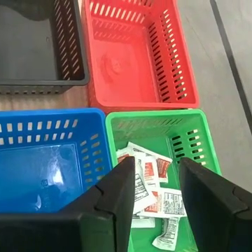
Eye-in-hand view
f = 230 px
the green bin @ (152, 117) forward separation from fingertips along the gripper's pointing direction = 107 millimeters
